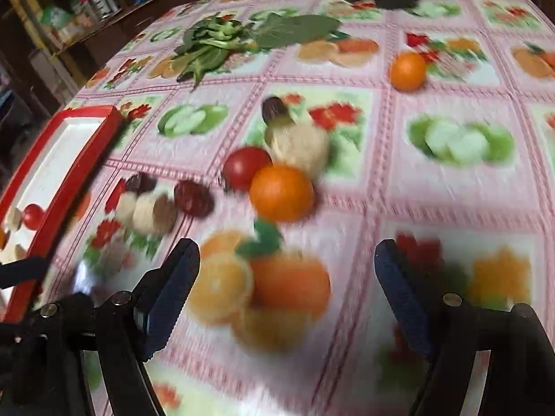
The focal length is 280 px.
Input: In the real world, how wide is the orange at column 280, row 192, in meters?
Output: Probably around 0.036 m.
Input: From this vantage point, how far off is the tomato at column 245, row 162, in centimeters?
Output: Depth: 17.1 cm.
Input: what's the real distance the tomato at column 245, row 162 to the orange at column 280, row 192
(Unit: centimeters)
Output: Estimated: 3.8 cm.
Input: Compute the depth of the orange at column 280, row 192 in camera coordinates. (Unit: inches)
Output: It's 5.7 in away.
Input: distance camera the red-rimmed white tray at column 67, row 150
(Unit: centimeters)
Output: Depth: 30.9 cm.
